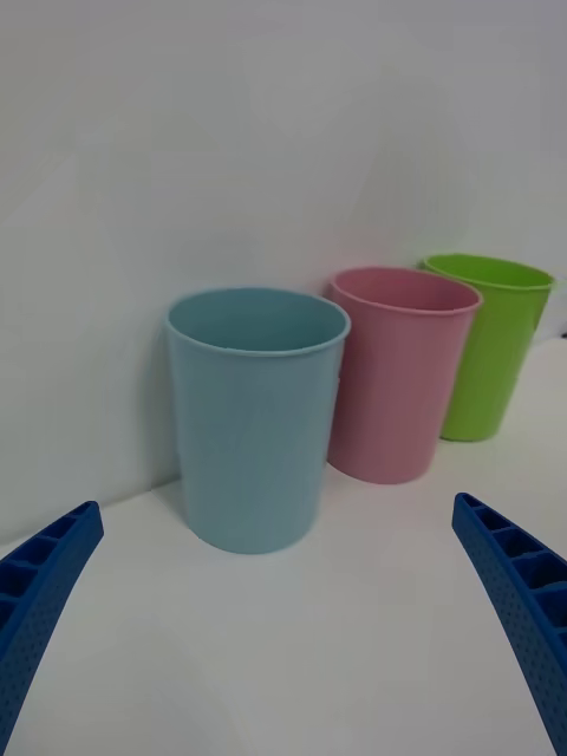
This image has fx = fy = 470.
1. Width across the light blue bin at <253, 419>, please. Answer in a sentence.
The light blue bin at <253, 419> is approximately 14.5 centimetres in width.
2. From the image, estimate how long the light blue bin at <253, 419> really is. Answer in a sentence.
A ruler laid along the light blue bin at <253, 419> would read about 26.6 centimetres.
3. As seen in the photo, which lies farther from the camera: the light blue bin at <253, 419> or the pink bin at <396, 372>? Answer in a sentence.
Given the light blue bin at <253, 419> and the pink bin at <396, 372>, the farther one from the lens is the pink bin.
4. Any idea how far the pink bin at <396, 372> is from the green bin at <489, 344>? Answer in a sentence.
A straight line from the pink bin at <396, 372> to the green bin at <489, 344> would be 16.2 centimetres long.
